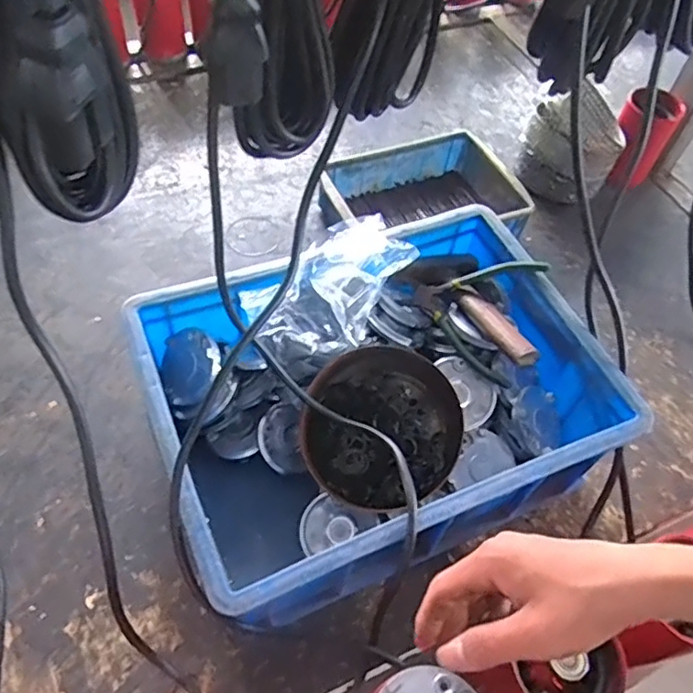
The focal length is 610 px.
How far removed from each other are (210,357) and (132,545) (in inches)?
7.68

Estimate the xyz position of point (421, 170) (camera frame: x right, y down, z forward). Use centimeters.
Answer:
(10.9, -25.7, 88.8)

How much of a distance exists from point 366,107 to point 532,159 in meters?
0.526

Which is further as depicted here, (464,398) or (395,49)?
(464,398)

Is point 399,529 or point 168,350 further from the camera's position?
point 168,350

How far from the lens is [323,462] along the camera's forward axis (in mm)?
578

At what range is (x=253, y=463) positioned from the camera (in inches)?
24.17

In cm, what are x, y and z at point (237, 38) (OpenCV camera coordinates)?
(-4.4, -12.4, 24.5)

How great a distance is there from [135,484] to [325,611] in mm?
228

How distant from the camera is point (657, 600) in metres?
0.336

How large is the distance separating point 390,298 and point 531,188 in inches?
16.11

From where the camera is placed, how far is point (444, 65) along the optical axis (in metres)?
1.138

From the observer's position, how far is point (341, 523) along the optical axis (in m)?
0.579

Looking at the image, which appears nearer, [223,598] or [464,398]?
[223,598]

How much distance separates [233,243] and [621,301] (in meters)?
0.525

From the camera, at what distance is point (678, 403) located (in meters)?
0.740

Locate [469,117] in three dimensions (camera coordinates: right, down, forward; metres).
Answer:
(0.207, -0.385, 1.026)

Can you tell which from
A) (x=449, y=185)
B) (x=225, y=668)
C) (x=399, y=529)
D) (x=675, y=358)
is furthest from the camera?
(x=449, y=185)

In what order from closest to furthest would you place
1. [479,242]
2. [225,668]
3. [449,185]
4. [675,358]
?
[225,668]
[479,242]
[675,358]
[449,185]

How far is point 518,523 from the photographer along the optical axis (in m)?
0.622

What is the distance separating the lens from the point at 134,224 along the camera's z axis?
32.47 inches

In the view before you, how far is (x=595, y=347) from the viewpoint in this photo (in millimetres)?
577

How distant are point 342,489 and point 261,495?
0.087m
